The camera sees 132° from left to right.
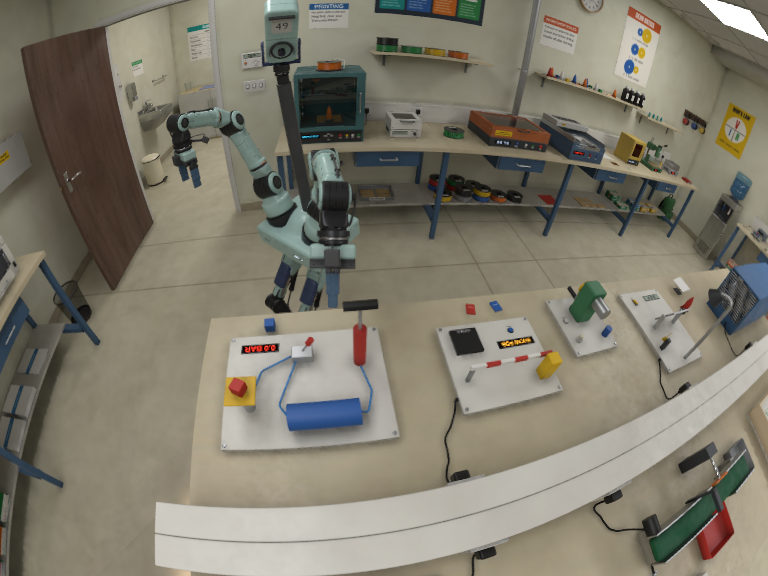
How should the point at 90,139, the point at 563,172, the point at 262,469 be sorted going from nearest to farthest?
the point at 262,469
the point at 90,139
the point at 563,172

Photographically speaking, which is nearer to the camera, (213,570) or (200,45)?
(213,570)

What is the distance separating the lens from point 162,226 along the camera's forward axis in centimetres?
278.6

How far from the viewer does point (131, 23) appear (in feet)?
7.61

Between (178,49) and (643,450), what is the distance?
6493 mm

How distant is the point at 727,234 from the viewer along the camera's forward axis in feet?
9.26

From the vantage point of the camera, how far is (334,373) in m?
0.89

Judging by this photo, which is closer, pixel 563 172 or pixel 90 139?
pixel 90 139

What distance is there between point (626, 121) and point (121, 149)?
205.47 inches

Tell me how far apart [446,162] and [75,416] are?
3.15m

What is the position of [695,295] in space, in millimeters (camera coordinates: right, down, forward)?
(1729, 42, 1278)

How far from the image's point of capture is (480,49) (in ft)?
7.35

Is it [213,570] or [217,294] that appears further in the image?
[217,294]

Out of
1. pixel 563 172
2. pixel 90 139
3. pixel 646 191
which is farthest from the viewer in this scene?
pixel 646 191

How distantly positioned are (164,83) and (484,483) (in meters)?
5.81

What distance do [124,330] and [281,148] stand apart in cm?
173.2

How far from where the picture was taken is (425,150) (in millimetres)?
2178

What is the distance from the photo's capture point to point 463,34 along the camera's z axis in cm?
213.3

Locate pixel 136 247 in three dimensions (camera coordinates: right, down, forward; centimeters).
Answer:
(-230.4, -37.7, 249.5)

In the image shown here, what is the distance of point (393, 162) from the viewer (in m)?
2.23

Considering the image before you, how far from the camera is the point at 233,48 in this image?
1923mm

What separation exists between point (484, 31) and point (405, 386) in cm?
281.6

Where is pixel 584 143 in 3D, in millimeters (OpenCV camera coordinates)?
(1725, -1243, 2323)
